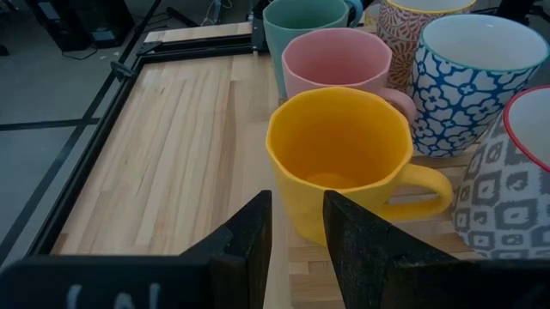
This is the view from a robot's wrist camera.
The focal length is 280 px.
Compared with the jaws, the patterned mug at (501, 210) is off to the right.
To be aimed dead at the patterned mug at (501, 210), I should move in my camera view down.
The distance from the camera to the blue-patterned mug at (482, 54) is 9 inches.
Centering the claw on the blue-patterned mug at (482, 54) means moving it 6 inches to the right and 2 inches up.
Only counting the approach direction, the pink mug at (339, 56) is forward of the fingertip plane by 7 inches.
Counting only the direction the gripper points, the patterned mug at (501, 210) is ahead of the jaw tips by 2 inches.
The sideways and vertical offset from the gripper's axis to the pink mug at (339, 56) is 2 inches to the right and 2 inches up.
